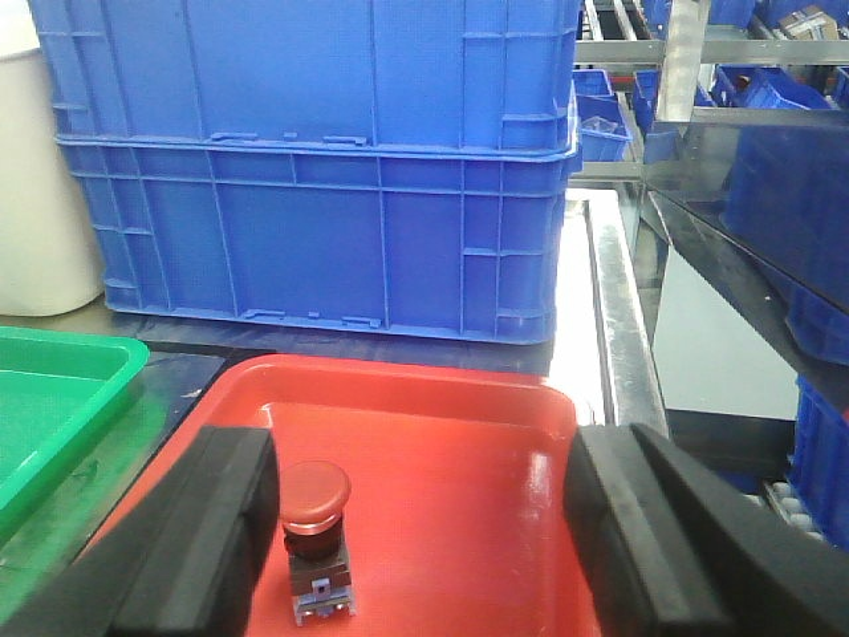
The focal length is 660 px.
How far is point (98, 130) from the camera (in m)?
0.533
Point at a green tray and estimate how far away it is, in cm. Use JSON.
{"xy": [63, 381], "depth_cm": 52.0}
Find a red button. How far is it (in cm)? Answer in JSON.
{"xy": [313, 487], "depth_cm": 31.0}
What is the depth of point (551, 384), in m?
0.454
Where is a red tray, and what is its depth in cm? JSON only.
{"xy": [453, 454], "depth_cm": 43.7}
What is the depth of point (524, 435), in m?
0.451
